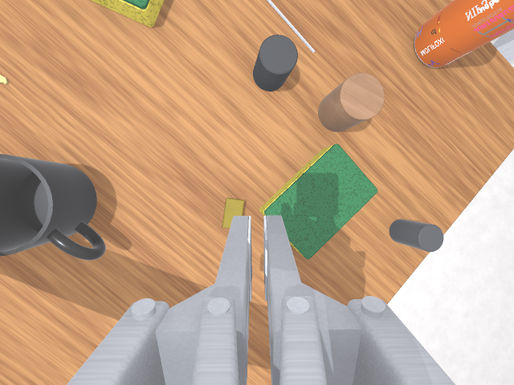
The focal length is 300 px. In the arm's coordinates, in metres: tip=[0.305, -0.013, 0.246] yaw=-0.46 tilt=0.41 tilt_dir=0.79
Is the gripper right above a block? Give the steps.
Block: at (232, 210)
Going straight down, the gripper lands at: (231, 208)
Gap right in the image ≈ 0.001 m
Gap up in the image ≈ -0.002 m
Image right, in the arm's axes = (cos(yaw), sin(yaw)) = (cos(-0.46), sin(-0.46)) = (0.896, -0.444)
Image up, in the arm's axes = (-sin(yaw), cos(yaw)) = (0.444, 0.896)
Move = gap right × image right + gap up × image up = 0.001 × (0.896, -0.444) + (-0.002) × (0.444, 0.896) = (0.000, -0.002) m
Target = tip + move = (0.305, -0.013) + (0.000, -0.002) = (0.305, -0.015) m
Length of the move = √(0.000² + (-0.002)²) = 0.002 m
Lined up (within 0.02 m)? 0.002 < 0.02, so yes
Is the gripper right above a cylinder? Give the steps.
Cylinder: at (275, 63)
Going straight down, the gripper lands at: (231, 208)
Gap right in the image ≈ 0.038 m
Gap up in the image ≈ 0.132 m
Image right, in the arm's axes = (cos(yaw), sin(yaw)) = (cos(-0.46), sin(-0.46)) = (0.896, -0.444)
Image up, in the arm's axes = (-sin(yaw), cos(yaw)) = (0.444, 0.896)
Move = gap right × image right + gap up × image up = 0.038 × (0.896, -0.444) + 0.132 × (0.444, 0.896) = (0.093, 0.101) m
Target = tip + move = (0.305, -0.013) + (0.093, 0.101) = (0.398, 0.088) m
Length of the move = √(0.093² + 0.101²) = 0.137 m
Lined up (within 0.02 m)? 0.137 ≥ 0.02, so no
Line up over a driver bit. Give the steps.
Driver bit: at (290, 25)
Going straight down, the gripper lands at: (231, 208)
Gap right in the image ≈ 0.066 m
Gap up in the image ≈ 0.193 m
Image right, in the arm's axes = (cos(yaw), sin(yaw)) = (cos(-0.46), sin(-0.46)) = (0.896, -0.444)
Image up, in the arm's axes = (-sin(yaw), cos(yaw)) = (0.444, 0.896)
Move = gap right × image right + gap up × image up = 0.066 × (0.896, -0.444) + 0.193 × (0.444, 0.896) = (0.145, 0.144) m
Target = tip + move = (0.305, -0.013) + (0.145, 0.144) = (0.450, 0.131) m
Length of the move = √(0.145² + 0.144²) = 0.204 m
Lined up before the move (within 0.02 m)? 0.204 ≥ 0.02, so no
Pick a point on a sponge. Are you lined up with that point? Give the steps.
Sponge: at (320, 199)
Going straight down, the gripper lands at: (231, 208)
Gap right in the image ≈ 0.084 m
Gap up in the image ≈ 0.008 m
Image right, in the arm's axes = (cos(yaw), sin(yaw)) = (cos(-0.46), sin(-0.46)) = (0.896, -0.444)
Image up, in the arm's axes = (-sin(yaw), cos(yaw)) = (0.444, 0.896)
Move = gap right × image right + gap up × image up = 0.084 × (0.896, -0.444) + 0.008 × (0.444, 0.896) = (0.079, -0.030) m
Target = tip + move = (0.305, -0.013) + (0.079, -0.030) = (0.384, -0.043) m
Length of the move = √(0.079² + (-0.030)²) = 0.085 m
Lined up (within 0.02 m)? 0.085 ≥ 0.02, so no
